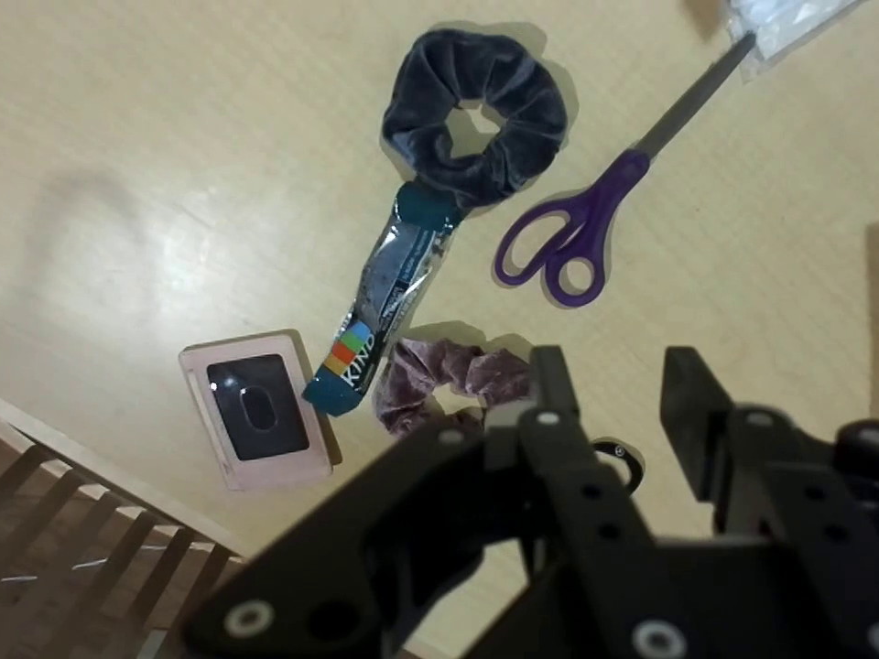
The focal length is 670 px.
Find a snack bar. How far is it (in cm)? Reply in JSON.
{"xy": [390, 279], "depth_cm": 41.8}
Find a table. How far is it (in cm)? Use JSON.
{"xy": [273, 210], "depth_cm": 41.4}
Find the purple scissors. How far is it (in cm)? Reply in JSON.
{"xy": [622, 178], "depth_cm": 39.8}
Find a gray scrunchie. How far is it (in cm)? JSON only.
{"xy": [534, 116], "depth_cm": 37.9}
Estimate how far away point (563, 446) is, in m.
0.12
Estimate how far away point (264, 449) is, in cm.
47.0
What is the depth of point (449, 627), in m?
0.57
